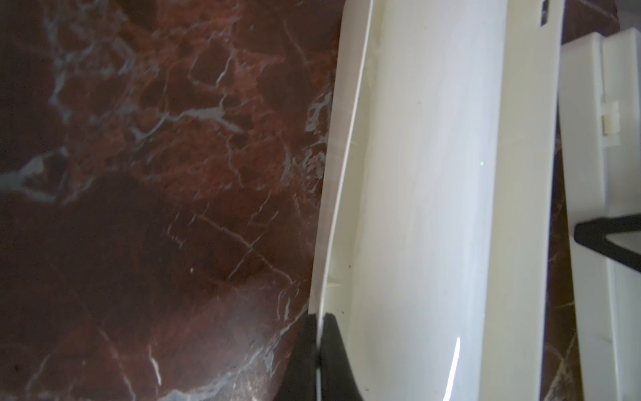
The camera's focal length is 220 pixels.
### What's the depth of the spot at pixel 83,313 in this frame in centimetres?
About 10 cm

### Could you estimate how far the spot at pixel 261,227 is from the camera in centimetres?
About 13 cm

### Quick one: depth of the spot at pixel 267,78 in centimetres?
About 13 cm

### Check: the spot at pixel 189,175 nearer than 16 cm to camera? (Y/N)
Y

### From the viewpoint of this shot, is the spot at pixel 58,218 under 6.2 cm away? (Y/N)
N

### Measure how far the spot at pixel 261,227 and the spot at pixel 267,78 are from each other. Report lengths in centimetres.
About 8 cm

